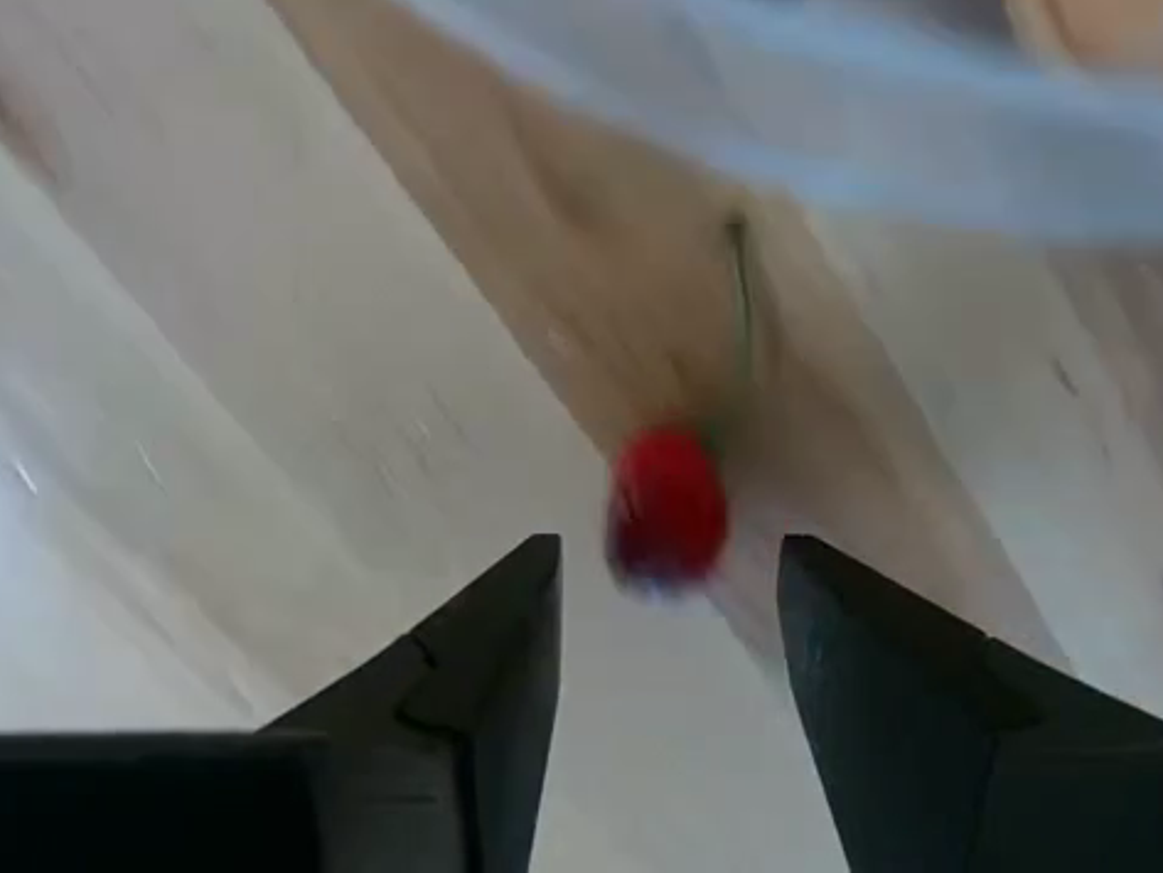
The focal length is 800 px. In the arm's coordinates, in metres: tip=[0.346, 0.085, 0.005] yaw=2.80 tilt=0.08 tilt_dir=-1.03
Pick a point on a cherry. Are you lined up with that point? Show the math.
Cherry: at (667, 502)
Spot straight below the gripper: (686, 555)
Gap right in the picture ≈ -0.003 m
Gap up in the picture ≈ 0.008 m
Picture right, in the arm's axes = (cos(yaw), sin(yaw)) = (cos(2.80), sin(2.80)) = (-0.942, 0.335)
Picture up, in the arm's axes = (-sin(yaw), cos(yaw)) = (-0.335, -0.942)
Move = gap right × picture right + gap up × picture up = -0.003 × (-0.942, 0.335) + 0.008 × (-0.335, -0.942) = (0.000, -0.009) m
Goal = tip + move = (0.346, 0.085) + (0.000, -0.009) = (0.346, 0.076) m
Length of the move = √(0.000² + (-0.009)²) = 0.009 m
Lined up (within 0.02 m)? 0.009 < 0.02, so yes
